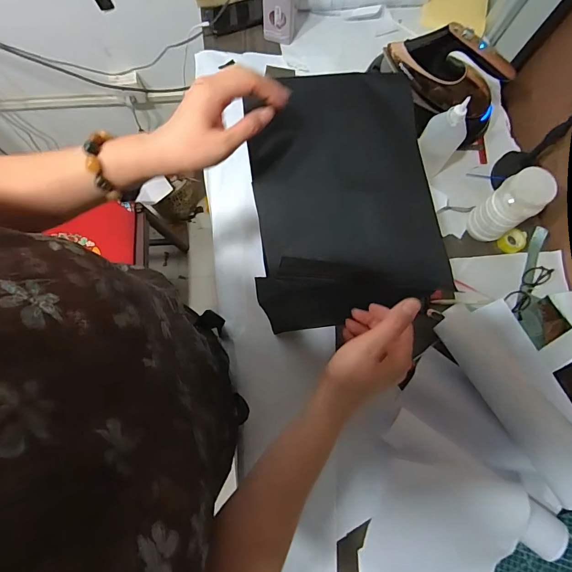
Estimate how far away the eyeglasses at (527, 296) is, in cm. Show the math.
Endpoints: (552, 269), (516, 318)
Real size ≈ 12.6 cm
Apparent size = √((552 − 516)² + (318 − 269)²) = 61 px
Focal length ≈ 360 px
Distance = focal length × real size / apparent size = 360 × 12.6 / 61 = 74.4 cm
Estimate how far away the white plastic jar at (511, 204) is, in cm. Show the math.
Endpoints: (466, 231), (553, 176)
Real size ≈ 20.1 cm
Apparent size = √((553 − 466)² + (231 − 176)²) = 103 px
Distance = focal length × real size / apparent size = 360 × 20.1 / 103 = 70.3 cm
